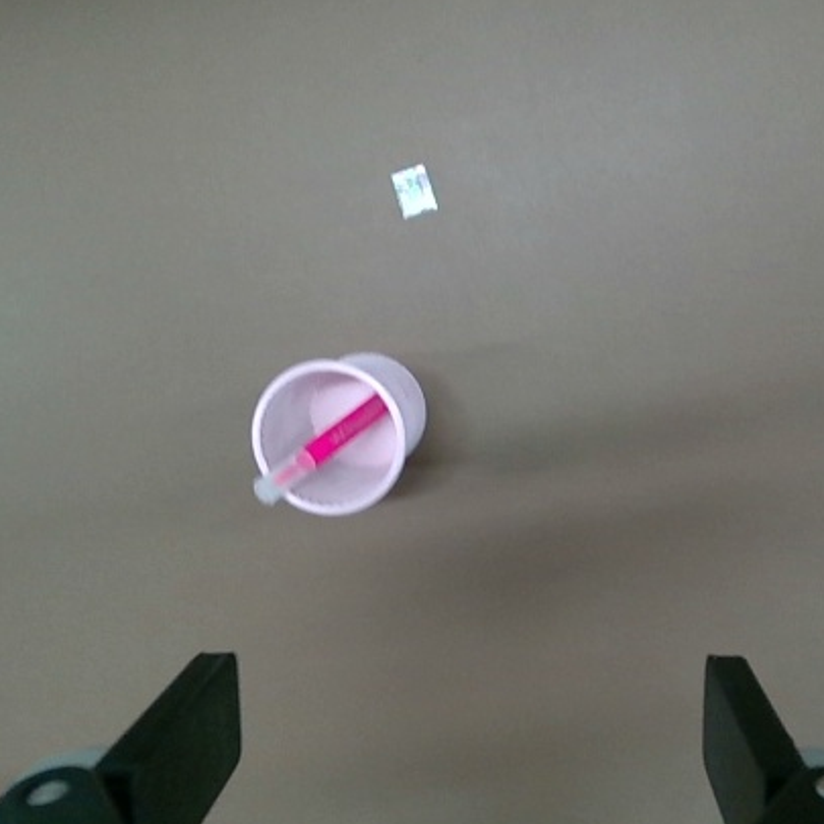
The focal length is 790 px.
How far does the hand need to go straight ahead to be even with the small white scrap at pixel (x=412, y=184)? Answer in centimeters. 37.5 cm
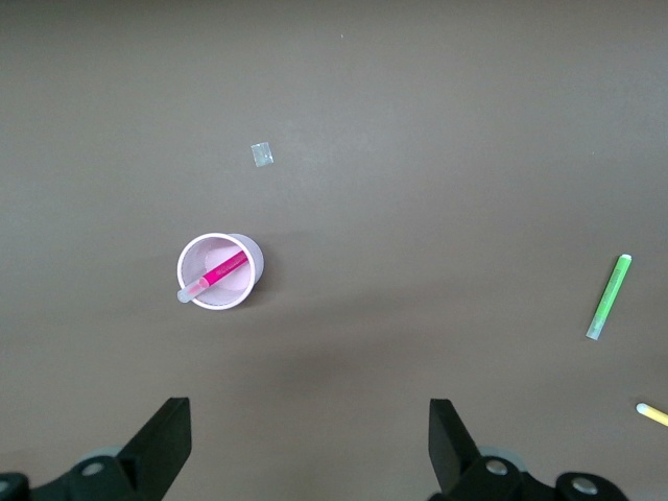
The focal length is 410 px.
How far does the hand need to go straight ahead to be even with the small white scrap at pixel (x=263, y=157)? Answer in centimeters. 39.7 cm
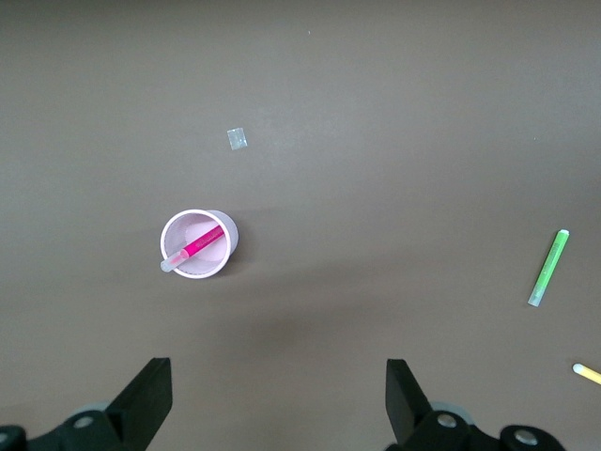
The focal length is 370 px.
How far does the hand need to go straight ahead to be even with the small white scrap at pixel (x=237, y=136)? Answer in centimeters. 39.7 cm
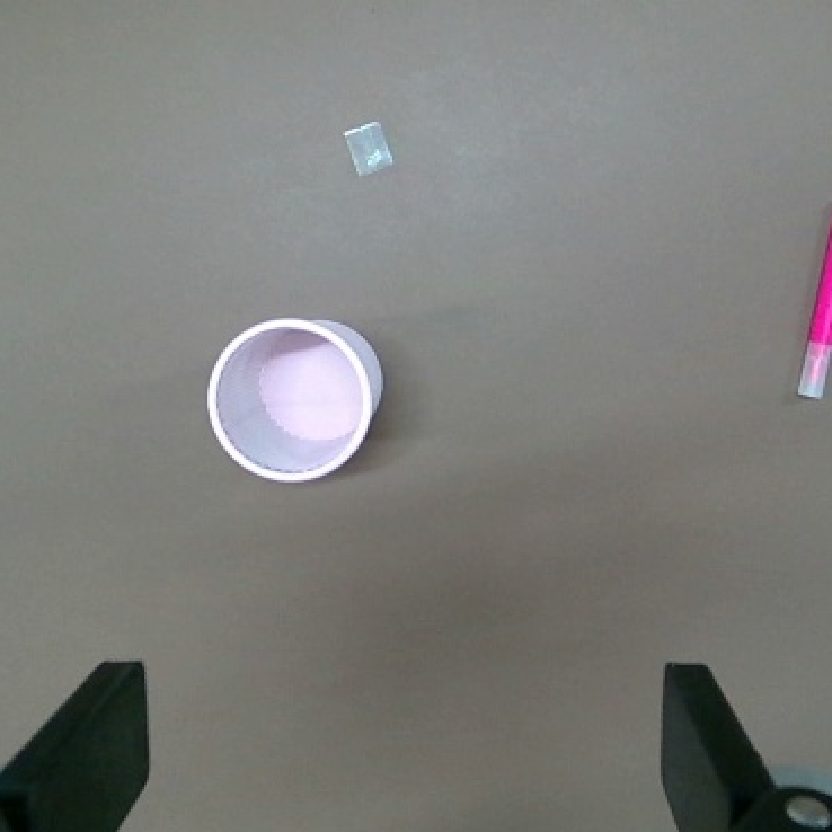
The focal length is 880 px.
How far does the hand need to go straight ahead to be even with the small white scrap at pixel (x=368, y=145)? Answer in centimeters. 40.7 cm
